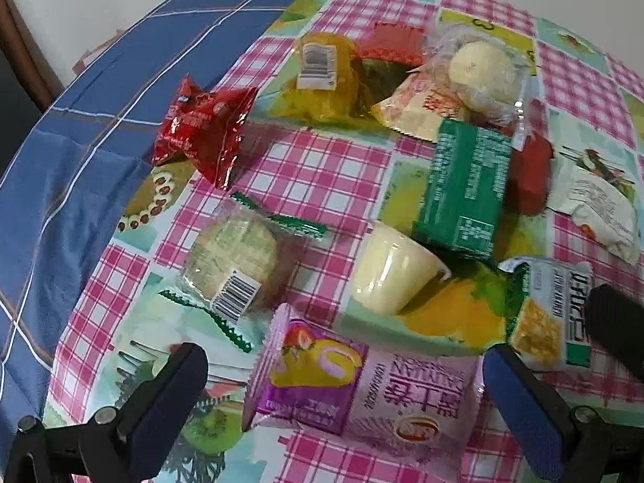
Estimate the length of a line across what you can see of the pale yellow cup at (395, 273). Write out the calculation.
True span ≈ 3.8 cm
Edge pixels: (372, 311), (415, 242)
Span in pixels = sqrt((415 - 372)^2 + (311 - 242)^2) = 81 px
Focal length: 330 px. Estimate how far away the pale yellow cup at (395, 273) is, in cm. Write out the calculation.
Distance from the camera = focal length * true span / span in pixels = 330 * 3.8 / 81 = 15.5 cm
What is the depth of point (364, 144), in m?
0.211
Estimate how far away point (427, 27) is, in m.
0.274
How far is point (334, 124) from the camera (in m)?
0.219
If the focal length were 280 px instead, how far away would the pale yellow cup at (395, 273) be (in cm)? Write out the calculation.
Distance from the camera = focal length * true span / span in pixels = 280 * 3.8 / 81 = 13.1 cm
